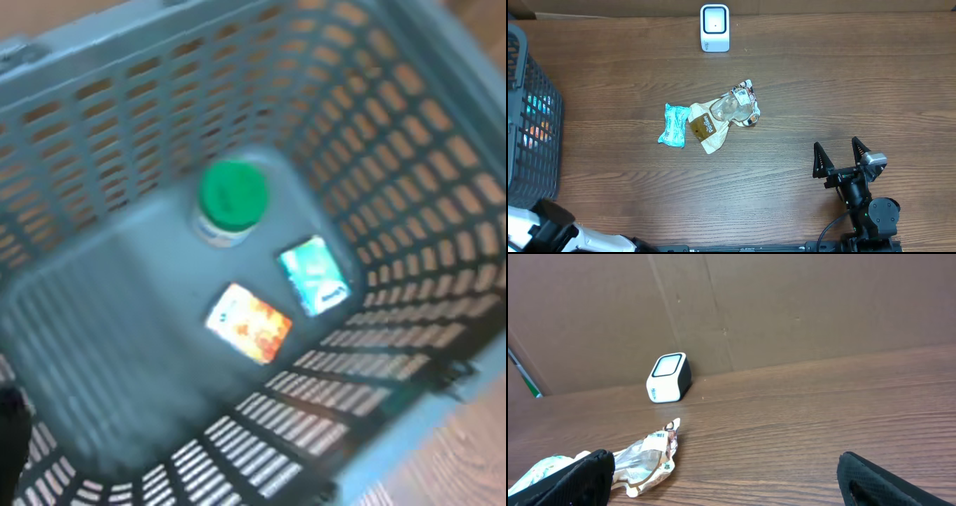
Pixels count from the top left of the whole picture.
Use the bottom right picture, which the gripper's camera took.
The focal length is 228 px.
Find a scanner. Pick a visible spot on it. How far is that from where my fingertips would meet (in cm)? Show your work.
Where the fingertips would meet: at (729, 462), depth ≈ 9.5 cm
Scanner: at (669, 378), depth ≈ 55.9 cm
Ahead = object depth - fingertip depth = 55.9 - 9.5 = 46.4 cm
Right of the fingertips ≈ -14.9 cm
Down from the fingertips ≈ -3.7 cm
Total distance = √(ahead² + right² + down²) = √(46.4² + (-14.9)² + (-3.7)²) = 48.9 cm
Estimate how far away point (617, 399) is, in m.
0.68
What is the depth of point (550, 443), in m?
0.53
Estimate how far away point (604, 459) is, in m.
0.08
